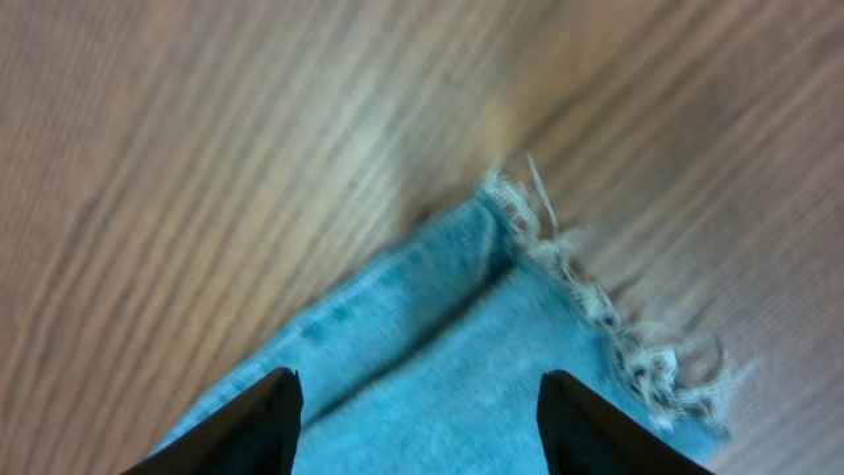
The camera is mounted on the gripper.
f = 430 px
The cyan cloth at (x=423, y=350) appears at a camera distance of 7.1 in.
